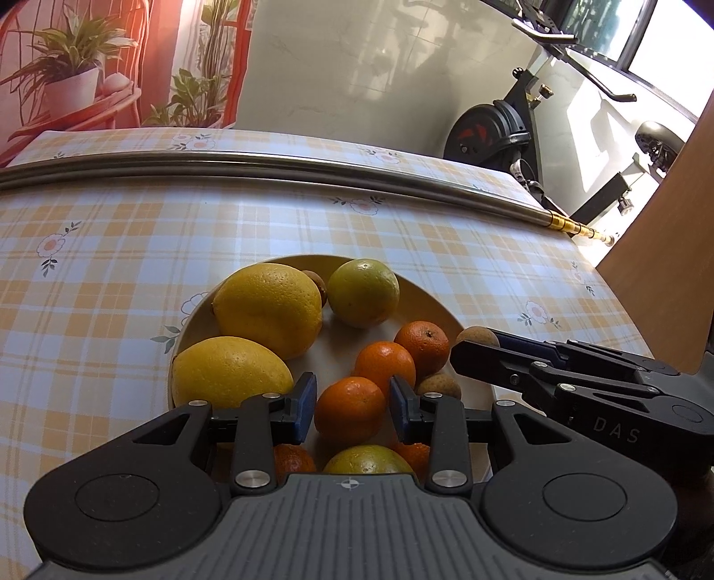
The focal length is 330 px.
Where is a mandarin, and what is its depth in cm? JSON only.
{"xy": [350, 417], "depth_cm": 13.8}
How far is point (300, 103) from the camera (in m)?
1.207
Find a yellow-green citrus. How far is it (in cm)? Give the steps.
Location: (364, 292)
Edge pixels: (329, 304), (398, 281)
Span in the image = √((398 - 329)² + (304 - 281)²) = 73 px
Actual span ≈ 4.7 cm
Distance from the camera = focal length × actual span / span in the image = 330 × 4.7 / 73 = 21.2 cm
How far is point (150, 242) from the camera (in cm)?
23.6
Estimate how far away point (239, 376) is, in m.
0.132
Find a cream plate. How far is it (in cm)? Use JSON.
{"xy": [429, 304], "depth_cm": 24.0}
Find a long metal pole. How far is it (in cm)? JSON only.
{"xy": [313, 165], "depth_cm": 33.2}
